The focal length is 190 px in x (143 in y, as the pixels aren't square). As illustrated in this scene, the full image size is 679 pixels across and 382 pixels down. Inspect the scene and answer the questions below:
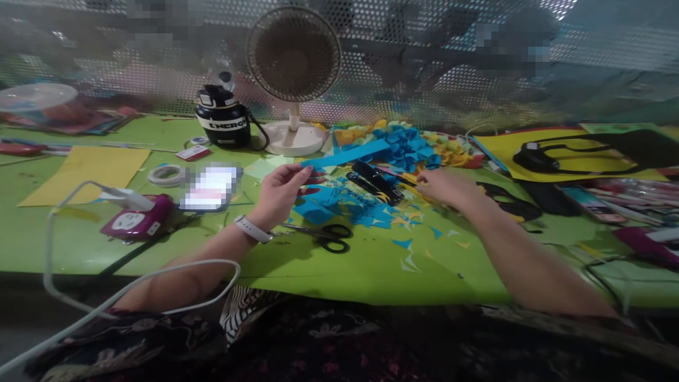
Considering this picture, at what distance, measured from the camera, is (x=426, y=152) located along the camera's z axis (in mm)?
526

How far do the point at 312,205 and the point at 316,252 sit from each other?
122 mm

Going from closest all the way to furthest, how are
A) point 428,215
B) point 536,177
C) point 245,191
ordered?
point 245,191
point 428,215
point 536,177

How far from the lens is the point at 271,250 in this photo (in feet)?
0.976

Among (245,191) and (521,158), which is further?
(521,158)

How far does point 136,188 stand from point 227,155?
211mm

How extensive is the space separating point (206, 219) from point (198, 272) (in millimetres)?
150

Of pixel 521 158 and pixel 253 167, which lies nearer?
pixel 253 167

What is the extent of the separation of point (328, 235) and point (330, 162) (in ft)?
0.879

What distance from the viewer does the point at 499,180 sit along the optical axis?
570 mm

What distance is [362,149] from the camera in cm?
52.8

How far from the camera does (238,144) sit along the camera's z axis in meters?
0.464

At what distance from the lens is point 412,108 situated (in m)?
0.777

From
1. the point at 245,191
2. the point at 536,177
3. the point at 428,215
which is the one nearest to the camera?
the point at 245,191

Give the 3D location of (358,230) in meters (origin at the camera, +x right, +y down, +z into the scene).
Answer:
(0.034, 0.099, 0.362)

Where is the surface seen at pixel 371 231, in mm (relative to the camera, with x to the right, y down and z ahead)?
(58, 102, 366)

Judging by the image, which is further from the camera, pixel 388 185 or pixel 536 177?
pixel 536 177

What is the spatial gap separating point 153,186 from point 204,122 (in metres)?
0.217

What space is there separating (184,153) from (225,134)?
0.396 ft

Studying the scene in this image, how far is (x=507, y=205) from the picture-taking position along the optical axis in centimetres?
48.8

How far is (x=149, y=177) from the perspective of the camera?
34.5 cm

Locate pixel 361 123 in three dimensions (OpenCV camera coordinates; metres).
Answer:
(0.068, -0.299, 0.654)

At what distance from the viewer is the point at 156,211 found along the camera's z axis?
282 millimetres
